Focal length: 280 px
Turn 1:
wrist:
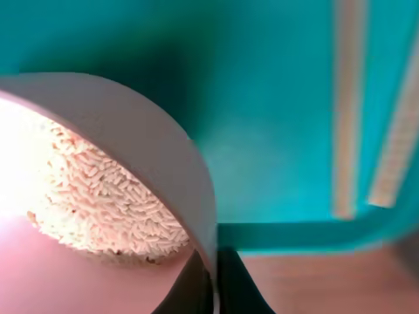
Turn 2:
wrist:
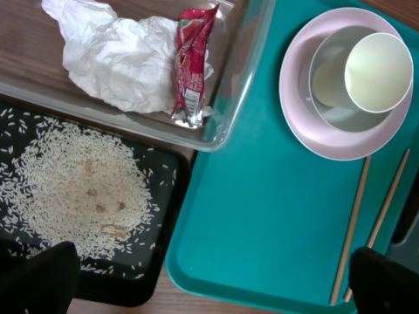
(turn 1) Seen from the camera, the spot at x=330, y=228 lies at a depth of 16.9cm.
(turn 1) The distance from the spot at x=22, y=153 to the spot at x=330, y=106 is 13.9cm.
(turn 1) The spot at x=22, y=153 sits 12.4cm from the camera.
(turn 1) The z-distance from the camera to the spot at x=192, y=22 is 11.7cm.
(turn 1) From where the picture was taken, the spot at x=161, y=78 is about 13.0cm away.
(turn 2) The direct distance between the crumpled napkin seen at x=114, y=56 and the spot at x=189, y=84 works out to 8.0cm.
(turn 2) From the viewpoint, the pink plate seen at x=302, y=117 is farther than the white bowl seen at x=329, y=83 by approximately 6.3cm.
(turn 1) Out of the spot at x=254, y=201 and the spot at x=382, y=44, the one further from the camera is the spot at x=254, y=201.
